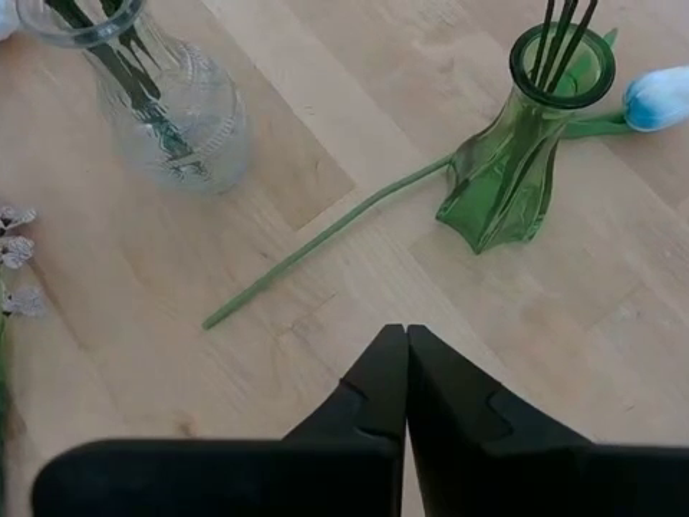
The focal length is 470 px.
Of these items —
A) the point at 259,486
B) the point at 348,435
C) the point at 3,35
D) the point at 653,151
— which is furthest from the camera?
the point at 3,35

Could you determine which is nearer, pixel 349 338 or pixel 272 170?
pixel 349 338

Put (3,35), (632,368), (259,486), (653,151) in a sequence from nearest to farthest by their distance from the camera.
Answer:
(259,486)
(632,368)
(653,151)
(3,35)

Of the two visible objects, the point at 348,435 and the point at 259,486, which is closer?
the point at 259,486

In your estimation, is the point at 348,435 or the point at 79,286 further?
the point at 79,286

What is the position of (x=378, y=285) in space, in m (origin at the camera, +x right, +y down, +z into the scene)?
(0.020, 0.016, 0.270)

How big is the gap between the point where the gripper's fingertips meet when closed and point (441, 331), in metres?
0.16

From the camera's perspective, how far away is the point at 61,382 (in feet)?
0.88

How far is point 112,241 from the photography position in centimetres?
29.2

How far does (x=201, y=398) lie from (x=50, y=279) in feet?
0.40

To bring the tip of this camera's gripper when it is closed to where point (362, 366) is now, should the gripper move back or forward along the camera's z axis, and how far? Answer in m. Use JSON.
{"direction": "back", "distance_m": 0.028}

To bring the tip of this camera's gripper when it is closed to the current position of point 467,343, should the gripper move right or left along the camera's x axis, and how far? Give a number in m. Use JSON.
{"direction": "right", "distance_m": 0.053}

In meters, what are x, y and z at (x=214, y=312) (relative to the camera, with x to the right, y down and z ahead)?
(-0.075, 0.032, 0.274)

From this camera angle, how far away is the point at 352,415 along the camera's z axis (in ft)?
0.21

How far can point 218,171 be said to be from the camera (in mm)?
286

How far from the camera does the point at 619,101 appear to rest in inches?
11.38

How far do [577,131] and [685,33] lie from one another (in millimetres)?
112

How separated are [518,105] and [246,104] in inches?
7.71

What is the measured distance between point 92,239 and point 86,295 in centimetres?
3.6

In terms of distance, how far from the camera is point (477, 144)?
0.23 metres

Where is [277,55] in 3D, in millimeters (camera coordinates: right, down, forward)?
(-46, -140, 321)

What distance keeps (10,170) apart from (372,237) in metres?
0.24

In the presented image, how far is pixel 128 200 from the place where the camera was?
299mm

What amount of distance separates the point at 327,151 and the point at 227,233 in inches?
3.20

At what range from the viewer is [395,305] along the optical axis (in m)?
0.27

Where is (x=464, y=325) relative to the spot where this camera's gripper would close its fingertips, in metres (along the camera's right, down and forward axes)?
(0.053, 0.019, 0.151)

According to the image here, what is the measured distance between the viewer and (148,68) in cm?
23.5
